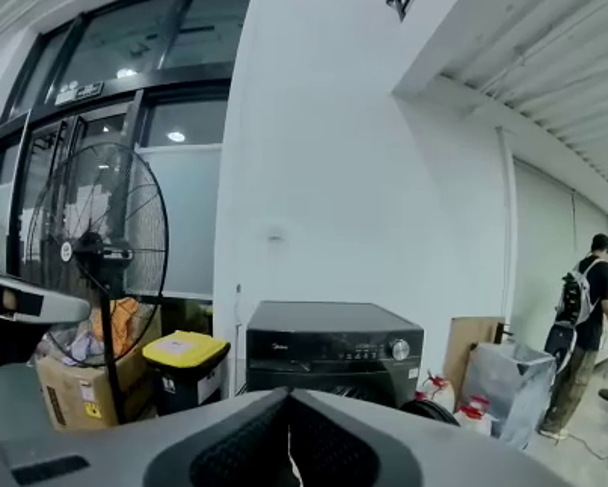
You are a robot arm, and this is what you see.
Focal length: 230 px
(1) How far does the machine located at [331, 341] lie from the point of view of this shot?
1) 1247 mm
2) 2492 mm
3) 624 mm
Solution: 3
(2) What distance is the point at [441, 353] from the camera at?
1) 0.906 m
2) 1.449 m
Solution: 2
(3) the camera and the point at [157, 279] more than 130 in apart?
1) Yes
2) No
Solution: 2
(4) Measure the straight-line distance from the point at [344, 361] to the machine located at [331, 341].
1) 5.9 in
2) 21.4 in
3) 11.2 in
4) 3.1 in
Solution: 4
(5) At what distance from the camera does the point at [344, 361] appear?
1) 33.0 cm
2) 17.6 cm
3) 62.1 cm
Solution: 3
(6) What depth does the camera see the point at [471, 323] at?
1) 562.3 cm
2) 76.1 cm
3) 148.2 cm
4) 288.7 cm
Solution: 3
